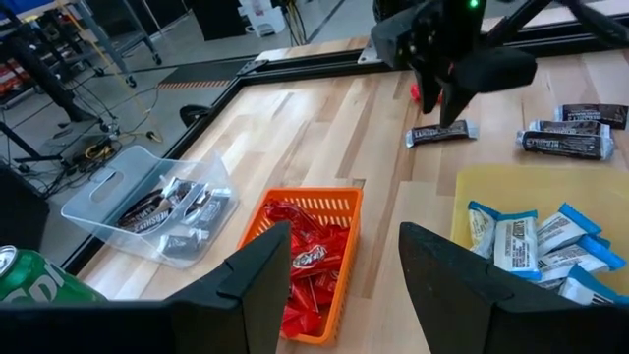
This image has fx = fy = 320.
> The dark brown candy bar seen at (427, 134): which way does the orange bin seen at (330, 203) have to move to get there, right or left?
Right.
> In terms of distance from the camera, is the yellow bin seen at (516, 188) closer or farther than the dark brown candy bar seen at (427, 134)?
Closer.
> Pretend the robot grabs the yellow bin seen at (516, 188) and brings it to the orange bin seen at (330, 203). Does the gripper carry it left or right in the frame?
Left.
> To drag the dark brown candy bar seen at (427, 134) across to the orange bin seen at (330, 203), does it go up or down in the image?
Down.
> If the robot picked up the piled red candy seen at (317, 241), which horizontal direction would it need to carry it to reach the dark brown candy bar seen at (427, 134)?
Right.
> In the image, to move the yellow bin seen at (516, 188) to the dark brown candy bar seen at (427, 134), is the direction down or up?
Up.
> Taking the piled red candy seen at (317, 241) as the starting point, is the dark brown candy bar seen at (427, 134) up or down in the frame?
Up.
